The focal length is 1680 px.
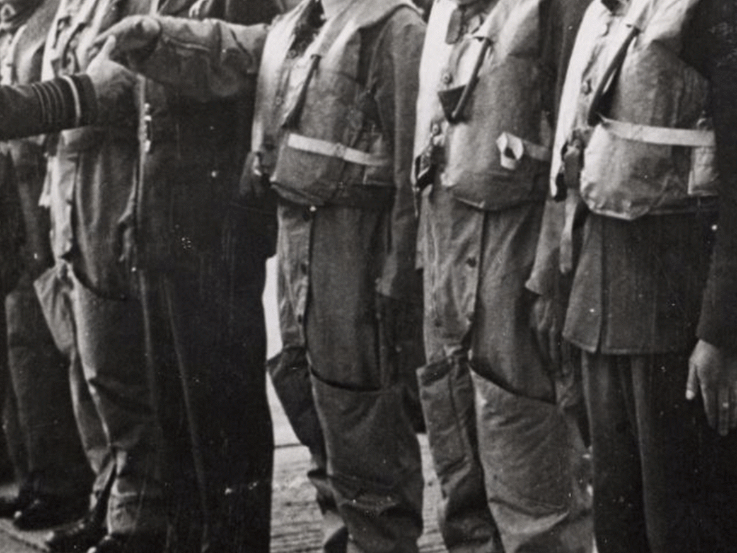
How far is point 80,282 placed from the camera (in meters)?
6.05

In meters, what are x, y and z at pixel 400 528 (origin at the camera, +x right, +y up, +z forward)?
(0.09, -0.75, 5.04)

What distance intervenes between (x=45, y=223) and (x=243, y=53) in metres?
1.48

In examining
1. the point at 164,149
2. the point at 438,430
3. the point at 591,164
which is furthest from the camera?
the point at 164,149

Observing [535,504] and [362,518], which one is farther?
[362,518]

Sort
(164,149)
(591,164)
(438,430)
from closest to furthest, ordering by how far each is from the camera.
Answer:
1. (591,164)
2. (438,430)
3. (164,149)

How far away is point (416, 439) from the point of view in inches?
198

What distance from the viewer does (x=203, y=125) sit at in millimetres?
5503

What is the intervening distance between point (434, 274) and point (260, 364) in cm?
125

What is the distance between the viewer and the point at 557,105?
4266 mm

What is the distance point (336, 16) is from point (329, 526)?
163 centimetres

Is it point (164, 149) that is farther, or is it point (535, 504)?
point (164, 149)

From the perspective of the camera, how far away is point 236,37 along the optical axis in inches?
211

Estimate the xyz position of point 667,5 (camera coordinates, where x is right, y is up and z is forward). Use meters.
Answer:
(0.66, 0.60, 3.67)

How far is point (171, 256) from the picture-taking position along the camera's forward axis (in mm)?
5520

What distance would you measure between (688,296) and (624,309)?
0.15 meters

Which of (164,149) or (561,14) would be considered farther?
(164,149)

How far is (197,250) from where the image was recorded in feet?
18.2

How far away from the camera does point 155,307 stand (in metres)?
5.70

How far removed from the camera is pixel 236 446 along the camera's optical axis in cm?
555

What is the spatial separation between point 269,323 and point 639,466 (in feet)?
24.9

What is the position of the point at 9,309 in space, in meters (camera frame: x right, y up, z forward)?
(-1.48, -0.13, 7.02)

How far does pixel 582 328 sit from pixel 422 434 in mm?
4166
